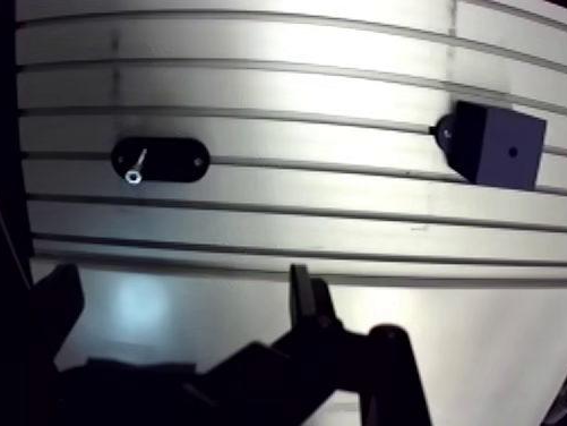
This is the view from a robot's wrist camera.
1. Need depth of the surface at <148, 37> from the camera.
39.4 centimetres
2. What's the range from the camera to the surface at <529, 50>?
40.7 centimetres
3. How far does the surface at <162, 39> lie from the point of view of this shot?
39.5 centimetres
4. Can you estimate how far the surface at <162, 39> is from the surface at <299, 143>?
17.5 centimetres
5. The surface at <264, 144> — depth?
43.9 centimetres
